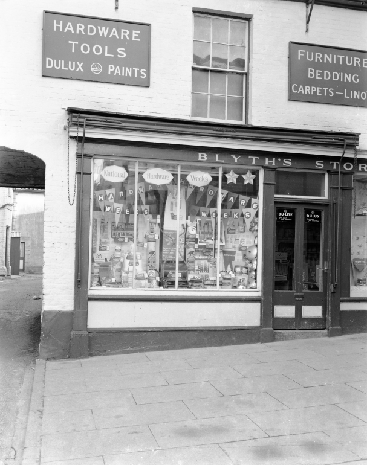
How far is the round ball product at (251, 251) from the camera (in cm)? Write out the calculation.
Opposite edges: (251, 245), (251, 260)
True size ≈ 27.8 cm
Size in the image = 260 − 245 = 15 px
Focal length ≈ 480 px
Depth = focal length × true size ÷ size in the image = 480 × 27.8 ÷ 15 = 889.6 cm
